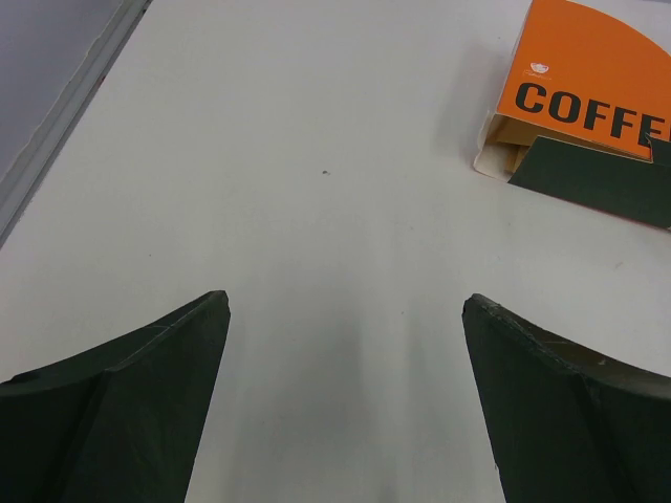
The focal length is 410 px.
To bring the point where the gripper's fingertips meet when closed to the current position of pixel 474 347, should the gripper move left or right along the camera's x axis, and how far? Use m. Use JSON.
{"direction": "right", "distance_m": 0.044}

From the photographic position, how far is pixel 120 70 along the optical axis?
12.51 inches

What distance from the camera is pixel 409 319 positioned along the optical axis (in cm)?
22.4

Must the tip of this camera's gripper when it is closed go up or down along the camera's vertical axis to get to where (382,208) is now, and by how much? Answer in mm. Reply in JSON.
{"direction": "up", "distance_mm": 47}

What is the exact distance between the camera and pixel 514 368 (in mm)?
104

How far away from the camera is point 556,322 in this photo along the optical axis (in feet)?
0.744

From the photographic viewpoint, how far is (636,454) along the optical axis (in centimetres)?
6.0

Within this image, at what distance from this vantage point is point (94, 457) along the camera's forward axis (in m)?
0.073

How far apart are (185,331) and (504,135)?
0.223 metres

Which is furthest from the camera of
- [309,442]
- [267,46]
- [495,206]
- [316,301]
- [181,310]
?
[267,46]

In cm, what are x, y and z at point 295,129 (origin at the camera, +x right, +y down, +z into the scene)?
(-3.3, -8.8, 29.3)

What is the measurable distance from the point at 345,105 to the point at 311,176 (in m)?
0.075

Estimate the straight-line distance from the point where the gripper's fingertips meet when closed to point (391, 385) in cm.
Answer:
7.7

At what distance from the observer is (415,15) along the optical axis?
1.237ft

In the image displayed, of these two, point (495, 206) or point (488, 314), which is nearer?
point (488, 314)

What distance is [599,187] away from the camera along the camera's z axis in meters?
0.249

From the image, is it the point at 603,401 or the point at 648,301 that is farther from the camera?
the point at 648,301

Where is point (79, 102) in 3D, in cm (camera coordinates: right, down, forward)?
(-20.6, -11.8, 31.9)

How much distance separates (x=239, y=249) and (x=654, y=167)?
0.235m

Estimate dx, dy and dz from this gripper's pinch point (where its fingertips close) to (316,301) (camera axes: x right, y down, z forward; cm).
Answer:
(-1.5, 0.8, 7.7)

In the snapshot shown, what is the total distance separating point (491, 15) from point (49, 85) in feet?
1.324

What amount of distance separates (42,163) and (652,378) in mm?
345

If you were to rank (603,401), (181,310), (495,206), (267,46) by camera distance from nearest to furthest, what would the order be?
(603,401) < (181,310) < (495,206) < (267,46)

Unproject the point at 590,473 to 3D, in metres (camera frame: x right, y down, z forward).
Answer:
(0.044, 0.039, 0.072)

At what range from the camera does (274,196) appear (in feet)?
0.859

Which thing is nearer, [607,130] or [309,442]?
[309,442]

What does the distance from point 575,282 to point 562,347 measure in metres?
0.172
